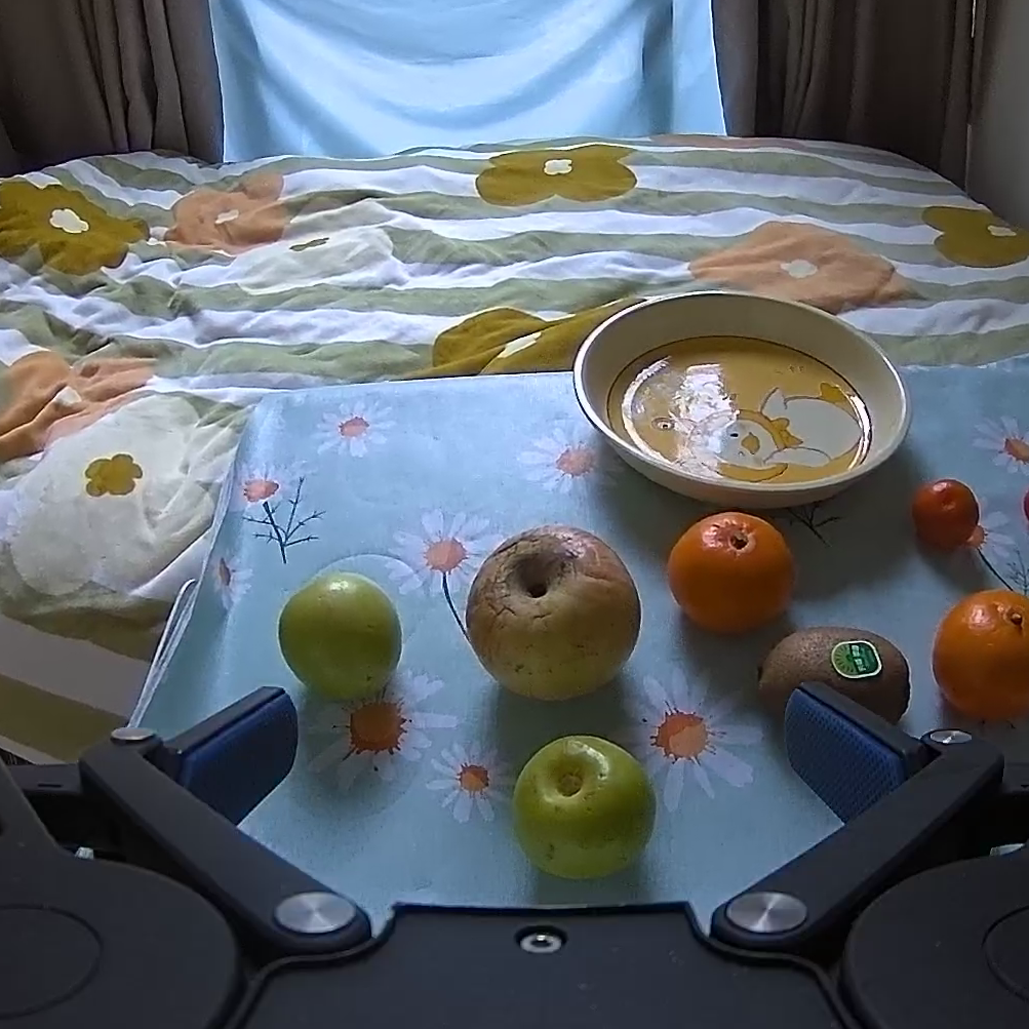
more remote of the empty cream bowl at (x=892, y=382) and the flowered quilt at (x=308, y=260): the flowered quilt
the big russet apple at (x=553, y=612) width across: 0.07 m
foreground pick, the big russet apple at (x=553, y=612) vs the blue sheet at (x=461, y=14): the big russet apple
